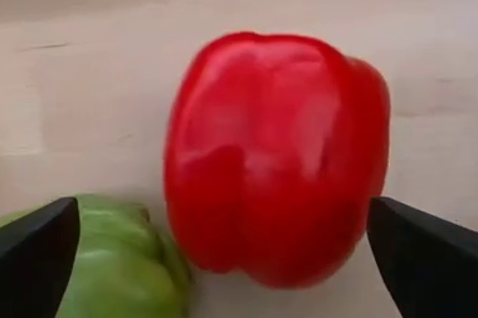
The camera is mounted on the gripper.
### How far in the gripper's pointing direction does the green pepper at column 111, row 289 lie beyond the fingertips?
Around 16 millimetres.

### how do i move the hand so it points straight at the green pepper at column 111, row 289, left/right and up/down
38 millimetres to the left, 39 millimetres down.

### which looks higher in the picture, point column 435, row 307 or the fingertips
The fingertips.

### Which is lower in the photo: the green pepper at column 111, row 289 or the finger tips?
The green pepper at column 111, row 289.

